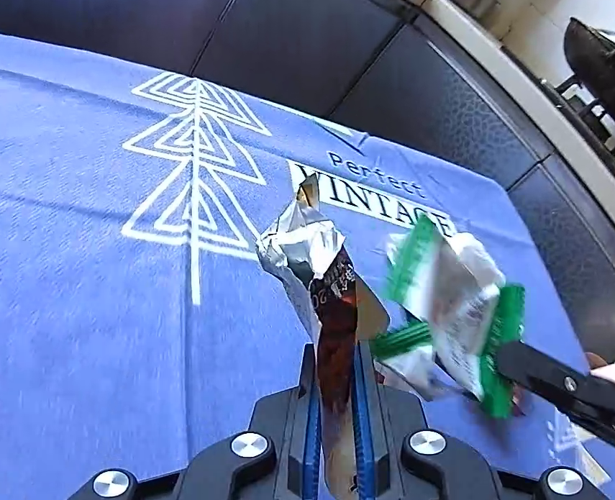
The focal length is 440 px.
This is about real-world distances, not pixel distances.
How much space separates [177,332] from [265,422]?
108 millimetres

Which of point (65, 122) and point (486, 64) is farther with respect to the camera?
point (486, 64)

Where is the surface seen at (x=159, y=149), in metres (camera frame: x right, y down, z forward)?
(-0.088, -0.059, 0.248)

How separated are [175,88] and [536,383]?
0.291 m

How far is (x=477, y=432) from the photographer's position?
0.246 m

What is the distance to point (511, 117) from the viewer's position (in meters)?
0.672

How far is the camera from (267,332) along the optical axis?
0.213 meters

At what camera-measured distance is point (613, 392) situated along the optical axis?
0.145 m

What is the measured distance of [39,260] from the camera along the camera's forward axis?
6.63 inches

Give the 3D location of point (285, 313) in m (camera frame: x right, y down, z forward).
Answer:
(-0.011, 0.032, 0.227)

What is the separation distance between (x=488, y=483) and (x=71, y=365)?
15.1 cm

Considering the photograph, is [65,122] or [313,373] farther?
[65,122]

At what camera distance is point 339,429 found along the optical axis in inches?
4.32

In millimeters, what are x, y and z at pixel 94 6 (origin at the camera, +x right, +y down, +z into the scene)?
(-266, -296, 439)

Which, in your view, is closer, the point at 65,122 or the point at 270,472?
the point at 270,472

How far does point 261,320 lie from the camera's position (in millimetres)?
215

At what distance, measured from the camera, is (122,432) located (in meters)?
0.148

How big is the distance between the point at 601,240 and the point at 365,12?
0.561 m

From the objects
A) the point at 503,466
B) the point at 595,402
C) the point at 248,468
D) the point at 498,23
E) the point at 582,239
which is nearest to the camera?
the point at 248,468

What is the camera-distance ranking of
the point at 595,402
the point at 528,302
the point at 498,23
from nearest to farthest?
1. the point at 595,402
2. the point at 528,302
3. the point at 498,23

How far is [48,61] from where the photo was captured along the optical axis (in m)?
0.242

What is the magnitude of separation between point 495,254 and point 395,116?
49.9cm

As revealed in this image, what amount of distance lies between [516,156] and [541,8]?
0.707 meters
